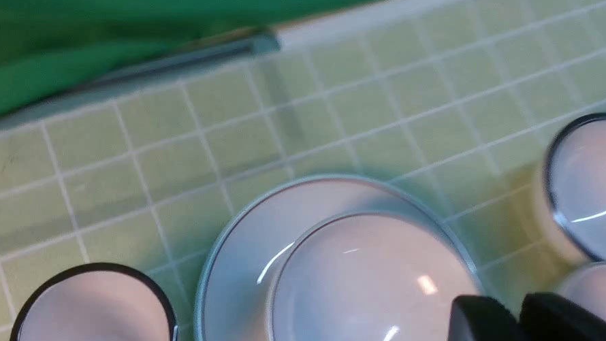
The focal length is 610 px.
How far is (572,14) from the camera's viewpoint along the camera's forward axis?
1.645 feet

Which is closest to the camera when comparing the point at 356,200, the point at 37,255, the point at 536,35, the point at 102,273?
the point at 102,273

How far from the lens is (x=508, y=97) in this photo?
1.513 ft

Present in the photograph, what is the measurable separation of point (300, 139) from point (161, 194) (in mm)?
99

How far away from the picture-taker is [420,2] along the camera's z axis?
18.55 inches

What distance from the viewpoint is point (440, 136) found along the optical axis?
43.8 centimetres

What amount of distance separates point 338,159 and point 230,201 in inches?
3.13

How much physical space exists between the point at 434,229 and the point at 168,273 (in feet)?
0.567

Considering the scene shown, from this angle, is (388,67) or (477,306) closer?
(477,306)

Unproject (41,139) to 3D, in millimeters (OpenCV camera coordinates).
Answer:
(-163, -19, 377)

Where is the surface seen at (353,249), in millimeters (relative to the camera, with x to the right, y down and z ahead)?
(29, 46, 355)

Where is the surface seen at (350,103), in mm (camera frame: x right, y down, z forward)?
(33, -47, 430)

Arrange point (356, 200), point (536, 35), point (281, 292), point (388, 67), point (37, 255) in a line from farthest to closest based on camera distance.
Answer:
point (536, 35), point (388, 67), point (356, 200), point (37, 255), point (281, 292)

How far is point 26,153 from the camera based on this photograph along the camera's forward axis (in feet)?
1.222

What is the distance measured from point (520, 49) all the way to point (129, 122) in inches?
11.62

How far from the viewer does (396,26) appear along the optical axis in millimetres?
460

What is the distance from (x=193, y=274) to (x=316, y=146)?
119 mm

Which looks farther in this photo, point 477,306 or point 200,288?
point 200,288

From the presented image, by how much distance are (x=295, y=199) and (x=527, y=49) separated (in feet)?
0.753

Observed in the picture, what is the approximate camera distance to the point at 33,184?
1.204ft

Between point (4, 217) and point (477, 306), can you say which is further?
point (4, 217)

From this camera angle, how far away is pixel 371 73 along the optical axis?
442 mm

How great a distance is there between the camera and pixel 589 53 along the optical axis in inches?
19.41
